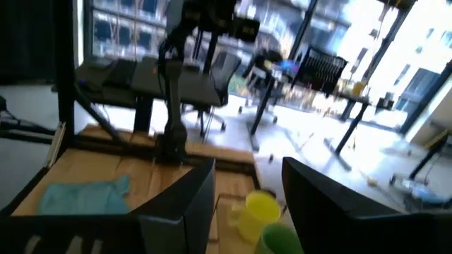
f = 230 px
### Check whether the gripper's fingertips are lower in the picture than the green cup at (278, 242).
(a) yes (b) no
b

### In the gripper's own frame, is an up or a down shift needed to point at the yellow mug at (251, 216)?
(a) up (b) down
b

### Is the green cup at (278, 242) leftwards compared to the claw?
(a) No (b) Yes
a

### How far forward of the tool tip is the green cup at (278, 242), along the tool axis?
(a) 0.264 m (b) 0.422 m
a

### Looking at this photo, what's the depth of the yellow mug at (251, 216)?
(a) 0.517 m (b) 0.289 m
a

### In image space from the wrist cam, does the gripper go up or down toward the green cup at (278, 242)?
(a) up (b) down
b

